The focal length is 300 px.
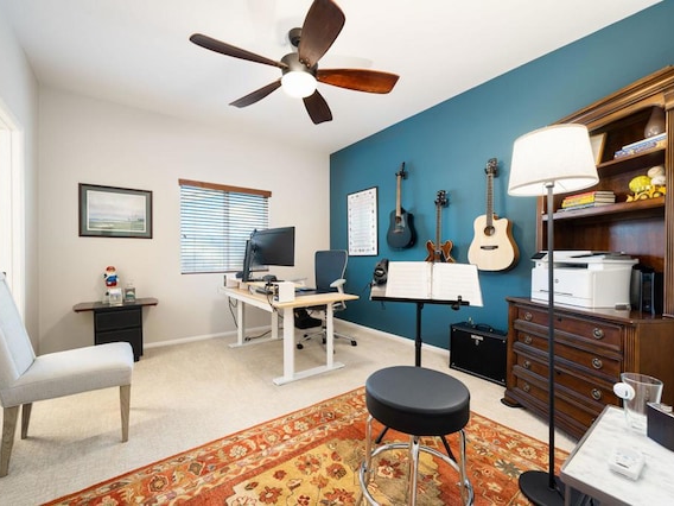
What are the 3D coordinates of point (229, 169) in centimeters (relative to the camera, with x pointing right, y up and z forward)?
(-142, 111, 398)

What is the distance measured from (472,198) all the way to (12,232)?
396 centimetres

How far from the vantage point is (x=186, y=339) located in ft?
11.9

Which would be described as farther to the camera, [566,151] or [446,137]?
[446,137]

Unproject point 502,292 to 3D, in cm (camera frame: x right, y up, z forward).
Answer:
(151, -36, 274)

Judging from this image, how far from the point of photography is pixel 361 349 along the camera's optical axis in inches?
132

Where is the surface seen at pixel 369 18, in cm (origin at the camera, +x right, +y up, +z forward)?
(22, 159, 203)

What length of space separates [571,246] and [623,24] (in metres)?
1.54

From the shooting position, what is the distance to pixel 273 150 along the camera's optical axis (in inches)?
171

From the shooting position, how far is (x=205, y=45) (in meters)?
1.72

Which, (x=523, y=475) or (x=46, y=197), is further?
(x=46, y=197)

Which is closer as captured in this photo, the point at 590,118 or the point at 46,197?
the point at 590,118

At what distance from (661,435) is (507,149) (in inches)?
95.2

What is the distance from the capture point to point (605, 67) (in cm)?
213

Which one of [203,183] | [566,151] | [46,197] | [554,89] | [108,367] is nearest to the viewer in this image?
[566,151]

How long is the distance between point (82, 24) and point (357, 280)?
369cm

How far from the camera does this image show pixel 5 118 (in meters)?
2.06

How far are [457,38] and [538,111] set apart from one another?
92 centimetres

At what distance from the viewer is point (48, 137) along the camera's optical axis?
9.67ft

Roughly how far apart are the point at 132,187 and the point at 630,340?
4.32m

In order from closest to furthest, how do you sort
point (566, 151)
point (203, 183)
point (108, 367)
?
point (566, 151), point (108, 367), point (203, 183)

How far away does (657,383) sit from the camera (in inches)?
38.7

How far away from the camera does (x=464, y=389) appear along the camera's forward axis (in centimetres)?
123
